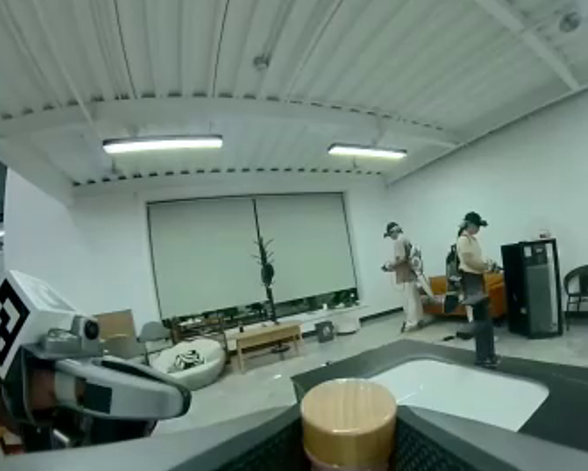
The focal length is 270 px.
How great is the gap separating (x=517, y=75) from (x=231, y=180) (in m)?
4.226

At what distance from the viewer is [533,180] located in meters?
2.571

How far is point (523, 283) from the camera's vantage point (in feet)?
6.696

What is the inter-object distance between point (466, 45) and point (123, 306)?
5213 millimetres

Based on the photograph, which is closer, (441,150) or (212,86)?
(212,86)

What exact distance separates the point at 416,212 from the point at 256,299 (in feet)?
10.751

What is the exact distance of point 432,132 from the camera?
339.6 centimetres

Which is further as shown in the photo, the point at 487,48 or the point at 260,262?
the point at 260,262

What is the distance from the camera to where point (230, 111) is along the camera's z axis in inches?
102.41

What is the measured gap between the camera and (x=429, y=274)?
173.93 inches

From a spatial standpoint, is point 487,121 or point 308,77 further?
point 487,121

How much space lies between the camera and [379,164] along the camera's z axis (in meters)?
4.846

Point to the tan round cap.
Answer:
(350,439)

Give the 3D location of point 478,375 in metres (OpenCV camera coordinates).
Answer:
(0.424, 0.325, 0.474)

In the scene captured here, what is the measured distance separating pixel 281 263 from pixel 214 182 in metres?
1.751

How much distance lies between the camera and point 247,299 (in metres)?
4.421

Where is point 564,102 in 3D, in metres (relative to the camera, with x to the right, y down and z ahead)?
(3.056, -1.793, 2.098)

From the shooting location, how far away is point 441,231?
4128 millimetres
